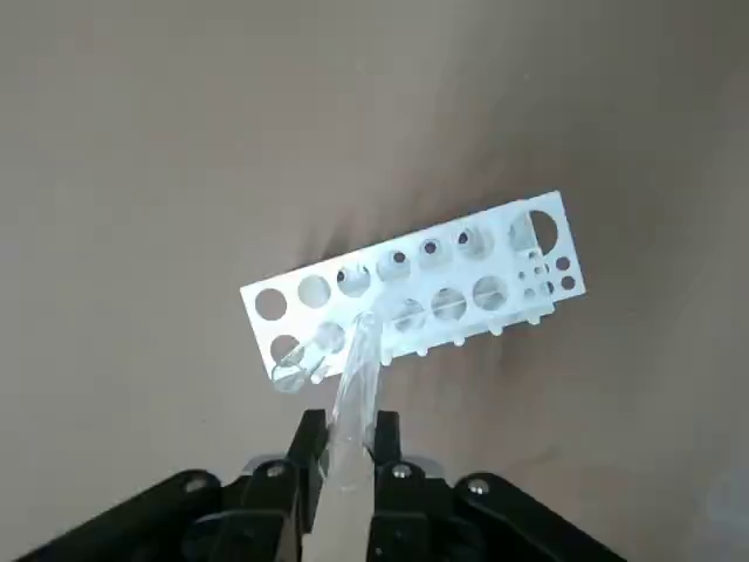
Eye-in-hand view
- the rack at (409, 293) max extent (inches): 8.7
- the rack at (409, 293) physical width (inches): 3.1
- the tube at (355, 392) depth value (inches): 6.3
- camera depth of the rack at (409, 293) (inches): 11.9
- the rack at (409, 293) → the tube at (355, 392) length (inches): 5.9
